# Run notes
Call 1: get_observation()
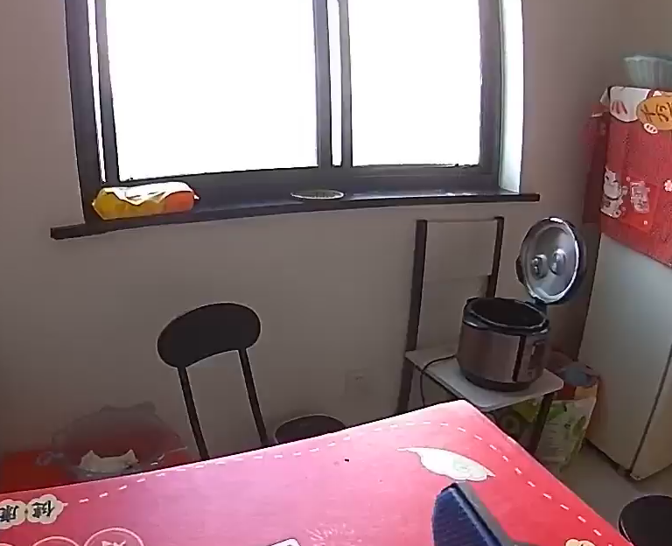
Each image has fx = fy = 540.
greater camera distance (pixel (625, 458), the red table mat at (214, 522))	Pixel (625, 458).
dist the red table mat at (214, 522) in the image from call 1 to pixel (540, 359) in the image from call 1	1.17m.
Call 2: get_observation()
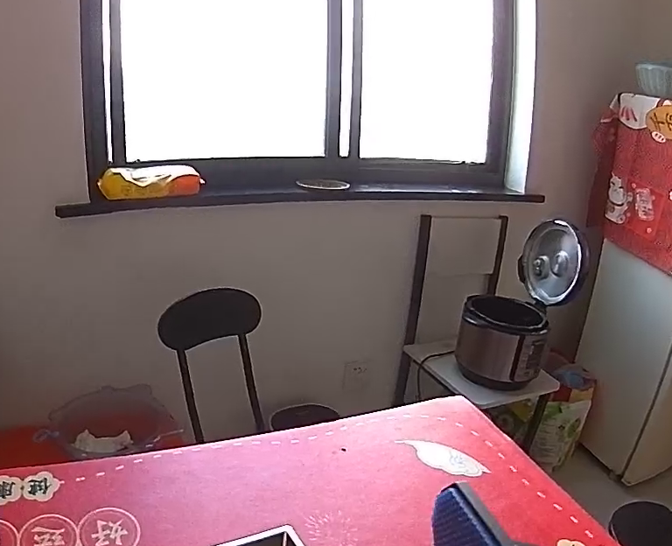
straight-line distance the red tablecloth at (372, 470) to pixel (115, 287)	0.86m.
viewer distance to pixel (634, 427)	1.71m.
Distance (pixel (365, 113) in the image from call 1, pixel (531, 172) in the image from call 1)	0.65m.
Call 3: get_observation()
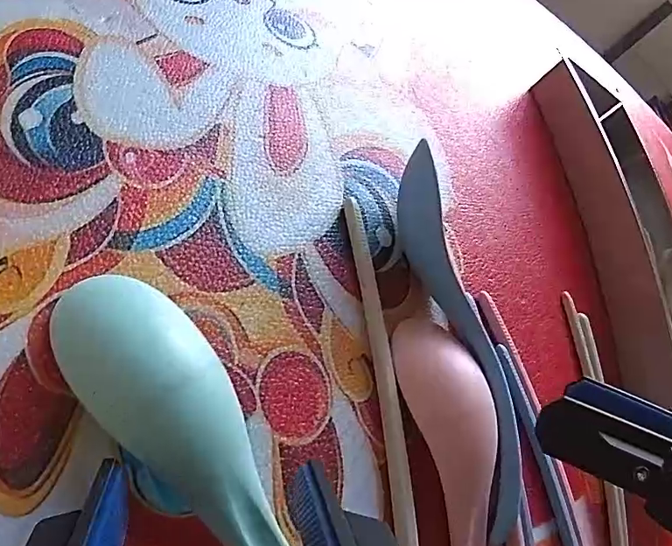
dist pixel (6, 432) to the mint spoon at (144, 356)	0.04m.
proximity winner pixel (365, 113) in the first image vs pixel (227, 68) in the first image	Pixel (227, 68) in the first image.
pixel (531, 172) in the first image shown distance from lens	1.83m.
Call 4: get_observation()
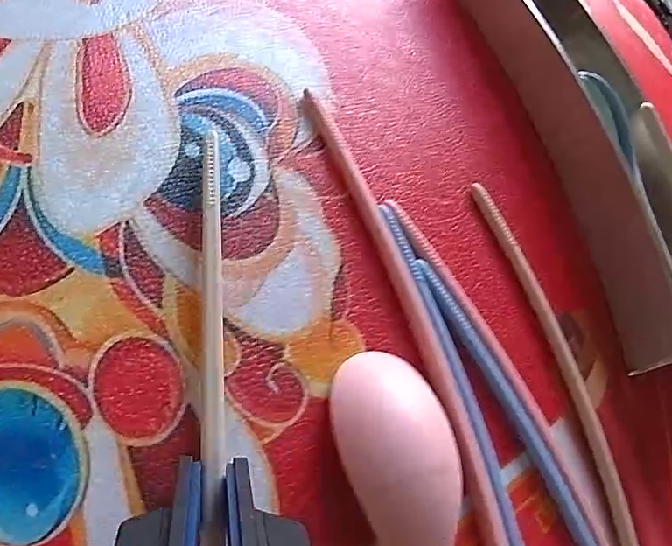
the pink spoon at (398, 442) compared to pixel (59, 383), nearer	Pixel (59, 383).
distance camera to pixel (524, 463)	0.17m.
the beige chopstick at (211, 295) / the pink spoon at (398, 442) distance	0.06m.
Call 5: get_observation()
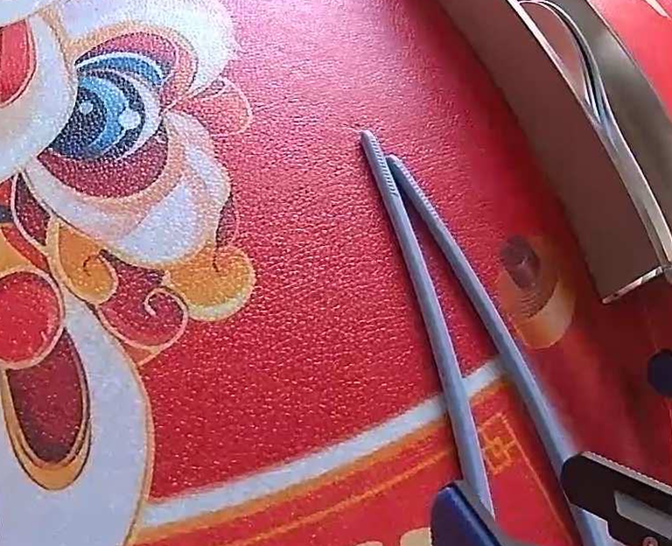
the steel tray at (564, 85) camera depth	0.20m.
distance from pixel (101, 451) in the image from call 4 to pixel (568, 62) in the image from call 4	0.26m.
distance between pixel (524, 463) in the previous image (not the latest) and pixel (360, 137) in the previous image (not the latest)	0.13m.
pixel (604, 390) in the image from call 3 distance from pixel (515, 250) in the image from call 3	0.09m.
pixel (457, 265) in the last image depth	0.18m.
